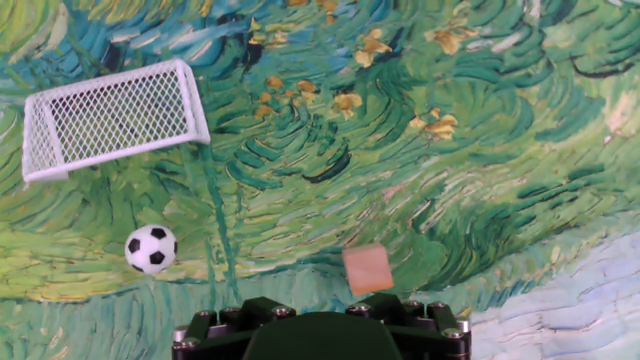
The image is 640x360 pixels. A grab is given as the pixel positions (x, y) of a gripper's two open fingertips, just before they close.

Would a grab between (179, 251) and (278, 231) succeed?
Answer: No

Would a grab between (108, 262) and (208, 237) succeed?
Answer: Yes

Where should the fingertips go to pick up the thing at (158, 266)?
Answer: [[143, 212], [171, 280]]

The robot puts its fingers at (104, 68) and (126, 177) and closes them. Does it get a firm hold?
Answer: Yes

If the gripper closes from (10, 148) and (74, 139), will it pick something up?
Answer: Yes

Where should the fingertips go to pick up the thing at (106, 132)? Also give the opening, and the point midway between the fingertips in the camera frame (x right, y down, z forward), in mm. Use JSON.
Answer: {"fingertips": [[122, 62], [140, 176]], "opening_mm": 88, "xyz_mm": [-148, -51, 347]}

